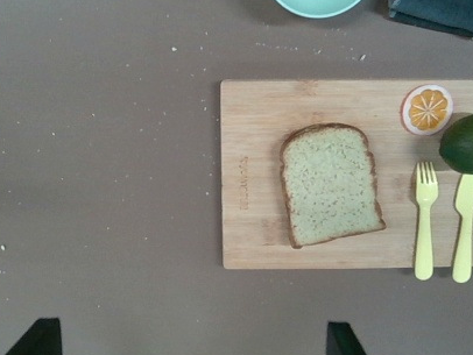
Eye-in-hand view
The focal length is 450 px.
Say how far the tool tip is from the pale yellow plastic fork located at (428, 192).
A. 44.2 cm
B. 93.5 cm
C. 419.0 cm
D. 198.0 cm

A

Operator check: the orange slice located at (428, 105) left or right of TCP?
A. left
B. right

B

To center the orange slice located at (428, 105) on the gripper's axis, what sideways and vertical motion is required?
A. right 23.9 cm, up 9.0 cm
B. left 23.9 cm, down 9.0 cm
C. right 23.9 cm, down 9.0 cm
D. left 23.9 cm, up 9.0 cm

A

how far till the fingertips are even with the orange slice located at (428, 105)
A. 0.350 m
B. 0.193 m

A

